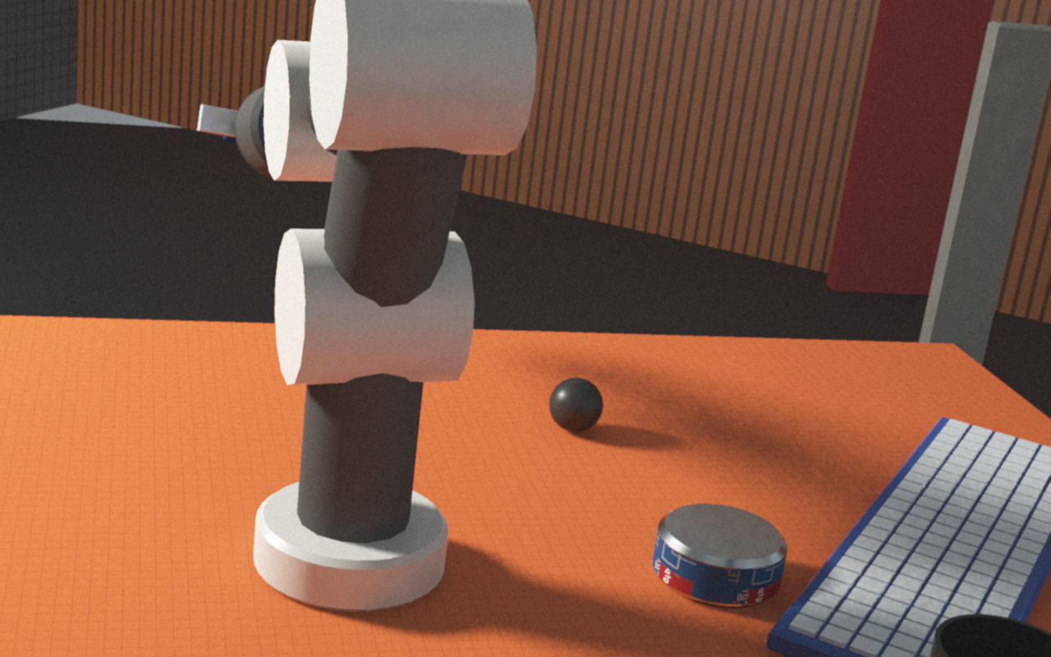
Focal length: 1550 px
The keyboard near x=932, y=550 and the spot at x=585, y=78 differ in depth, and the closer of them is the keyboard near x=932, y=550.
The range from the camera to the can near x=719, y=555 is 973 millimeters.
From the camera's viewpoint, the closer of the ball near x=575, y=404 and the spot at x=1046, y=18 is the ball near x=575, y=404.
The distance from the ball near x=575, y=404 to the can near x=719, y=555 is 248 millimeters.
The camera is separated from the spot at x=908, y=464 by 1197 millimeters.
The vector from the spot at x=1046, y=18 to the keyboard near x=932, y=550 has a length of 3348 millimeters.
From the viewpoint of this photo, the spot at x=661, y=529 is 1004 millimeters away.
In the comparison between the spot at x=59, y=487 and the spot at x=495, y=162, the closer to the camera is the spot at x=59, y=487.
